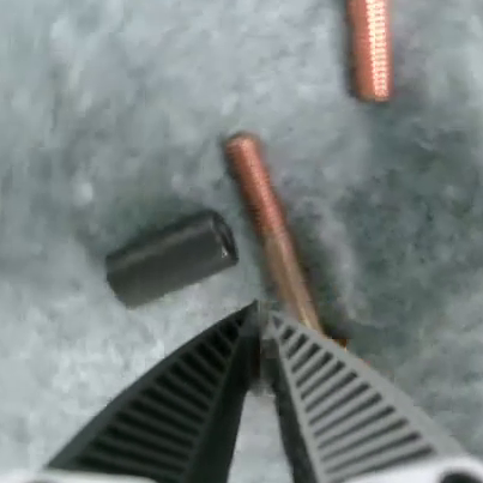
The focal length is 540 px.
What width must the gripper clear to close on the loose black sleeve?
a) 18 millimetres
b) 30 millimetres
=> a
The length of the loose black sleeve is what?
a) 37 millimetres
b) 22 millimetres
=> a
